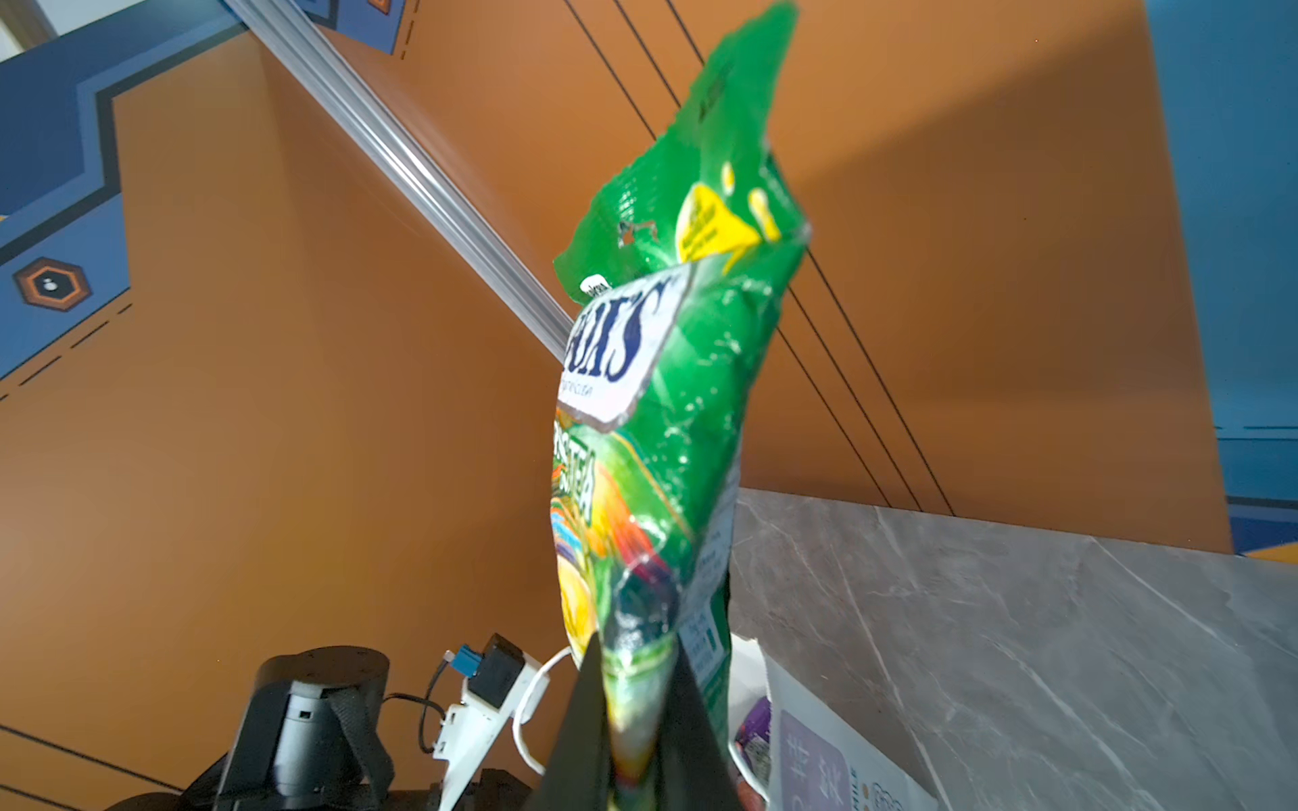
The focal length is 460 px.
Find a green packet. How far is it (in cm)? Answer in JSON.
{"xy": [678, 263], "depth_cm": 8.1}
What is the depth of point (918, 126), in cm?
28.8
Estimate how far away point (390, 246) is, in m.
0.59
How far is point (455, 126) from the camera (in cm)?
52.5
